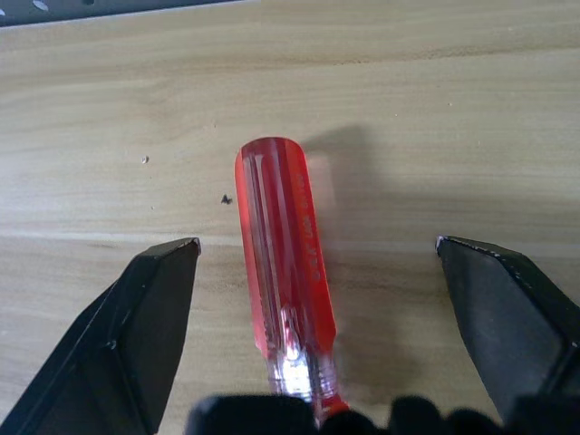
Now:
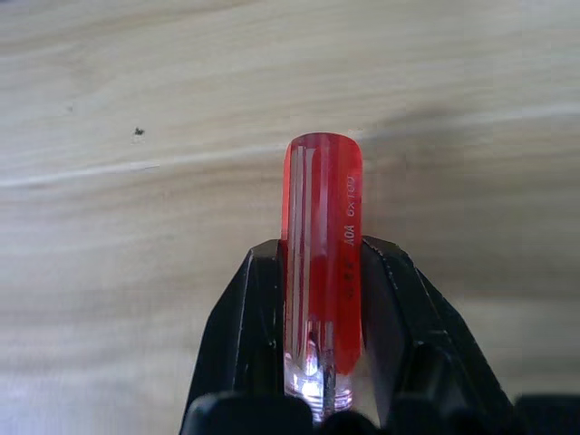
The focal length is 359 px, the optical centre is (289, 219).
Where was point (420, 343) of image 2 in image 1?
on the gripper
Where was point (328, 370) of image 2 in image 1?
moved
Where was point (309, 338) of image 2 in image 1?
moved
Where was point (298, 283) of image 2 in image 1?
moved
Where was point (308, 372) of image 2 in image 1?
moved
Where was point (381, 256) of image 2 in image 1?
on the gripper
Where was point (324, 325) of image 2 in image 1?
moved
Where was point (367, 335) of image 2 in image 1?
on the gripper
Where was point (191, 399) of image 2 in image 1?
on the gripper
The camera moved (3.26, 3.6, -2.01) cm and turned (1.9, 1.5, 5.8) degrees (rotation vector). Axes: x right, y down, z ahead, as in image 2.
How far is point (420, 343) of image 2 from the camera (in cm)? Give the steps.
Match in image 1: it moves with the camera, so can't triangulate
Depth ≈ 6.3 cm
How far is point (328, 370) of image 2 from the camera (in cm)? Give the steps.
Match in image 1: it moved, so can't triangulate
Depth ≈ 9.1 cm
